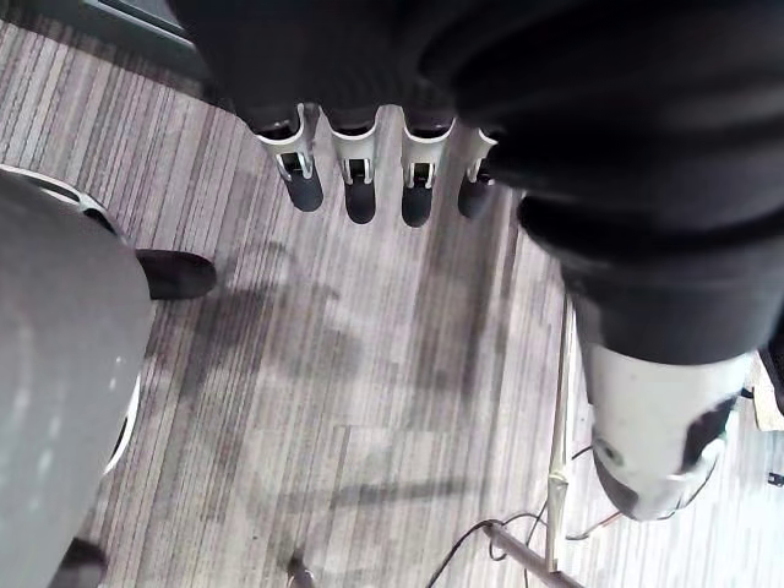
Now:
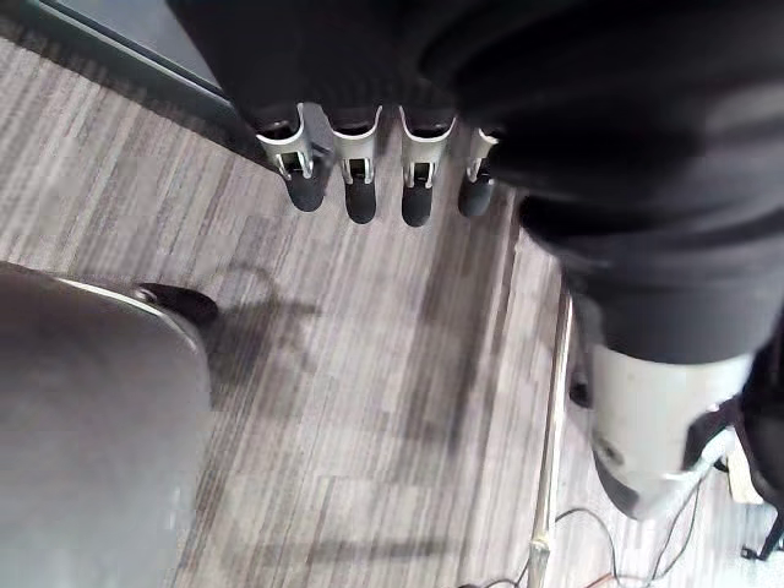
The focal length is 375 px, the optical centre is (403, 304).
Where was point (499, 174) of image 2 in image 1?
on the gripper
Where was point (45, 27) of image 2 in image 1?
out of view
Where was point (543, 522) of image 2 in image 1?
[560, 456]
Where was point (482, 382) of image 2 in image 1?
[492, 328]
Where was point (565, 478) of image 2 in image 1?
[583, 415]
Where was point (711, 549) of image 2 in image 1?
[736, 476]
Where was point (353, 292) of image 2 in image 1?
[351, 244]
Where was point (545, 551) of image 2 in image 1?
[564, 484]
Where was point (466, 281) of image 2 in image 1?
[469, 225]
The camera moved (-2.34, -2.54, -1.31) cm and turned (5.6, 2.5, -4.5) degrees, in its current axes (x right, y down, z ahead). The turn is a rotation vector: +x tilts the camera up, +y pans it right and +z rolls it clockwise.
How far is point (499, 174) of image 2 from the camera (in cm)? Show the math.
In image 1: it moves with the camera, so can't triangulate
Estimated depth: about 7.2 cm
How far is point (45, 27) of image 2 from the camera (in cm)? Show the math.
In image 1: out of view, so can't triangulate
Estimated depth: about 42.8 cm
